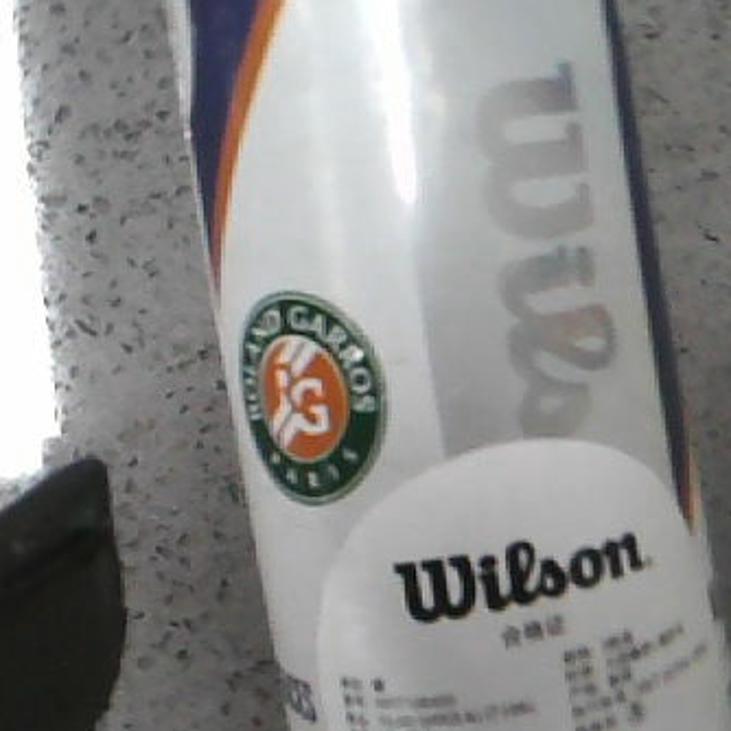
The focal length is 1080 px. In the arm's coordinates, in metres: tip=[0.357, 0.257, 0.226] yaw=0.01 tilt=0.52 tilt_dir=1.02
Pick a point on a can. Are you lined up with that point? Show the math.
Can: pixel (467, 473)
Going straight down, the gripper lands at: (422, 484)
Gap right in the image: about 0.006 m
Gap up in the image: about 0.001 m
Image right, in the arm's axes = (cos(yaw), sin(yaw)) = (cos(0.01), sin(0.01)) = (1.000, 0.010)
Image up, in the arm's axes = (-sin(yaw), cos(yaw)) = (-0.010, 1.000)
Move = gap right * image right + gap up * image up = 0.006 * (1.000, 0.010) + 0.001 * (-0.010, 1.000) = (0.006, 0.001) m
New position = tip + move = (0.357, 0.257) + (0.006, 0.001) = (0.363, 0.258) m
Distance to move = sqrt(0.006^2 + 0.001^2) = 0.006 m
Lined up (within 0.02 m)? 0.006 < 0.02, so yes
